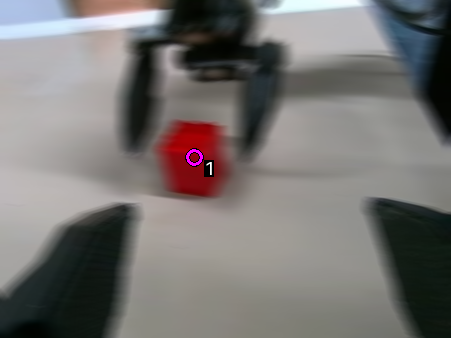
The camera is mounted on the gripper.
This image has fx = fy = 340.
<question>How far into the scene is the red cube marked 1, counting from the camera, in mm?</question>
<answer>Approximately 209 millimeters</answer>
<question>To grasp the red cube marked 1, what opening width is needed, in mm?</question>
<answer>Approximately 43 millimeters</answer>
